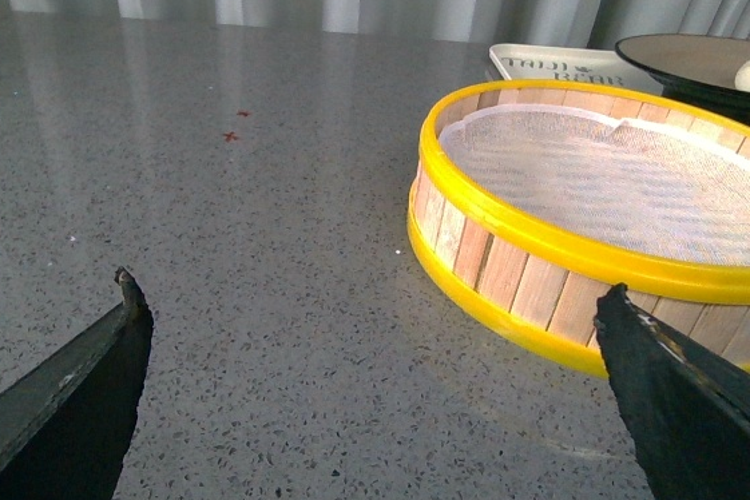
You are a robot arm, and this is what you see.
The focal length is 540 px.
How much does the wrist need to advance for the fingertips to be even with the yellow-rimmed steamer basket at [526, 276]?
4.4 in.
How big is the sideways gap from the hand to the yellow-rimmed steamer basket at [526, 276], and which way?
Right by 3.3 in.
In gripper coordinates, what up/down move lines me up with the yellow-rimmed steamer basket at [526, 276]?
Down by 3.1 in.
